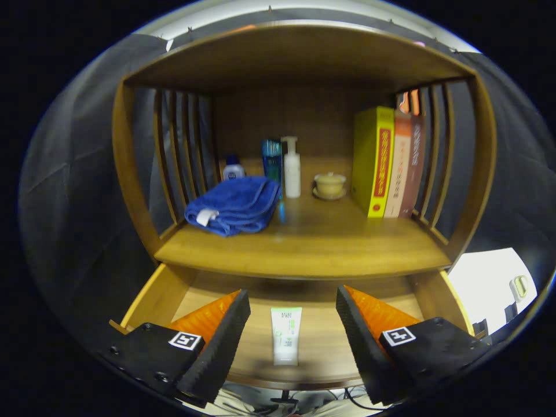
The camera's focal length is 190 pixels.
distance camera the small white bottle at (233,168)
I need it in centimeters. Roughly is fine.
55 cm

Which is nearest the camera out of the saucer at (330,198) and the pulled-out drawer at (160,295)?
the pulled-out drawer

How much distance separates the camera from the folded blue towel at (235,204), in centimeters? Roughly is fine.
38 cm

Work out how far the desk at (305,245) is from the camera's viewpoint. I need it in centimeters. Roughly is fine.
33 cm

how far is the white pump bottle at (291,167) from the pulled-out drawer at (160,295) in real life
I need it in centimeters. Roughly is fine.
50 cm

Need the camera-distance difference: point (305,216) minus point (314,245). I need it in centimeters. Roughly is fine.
11 cm

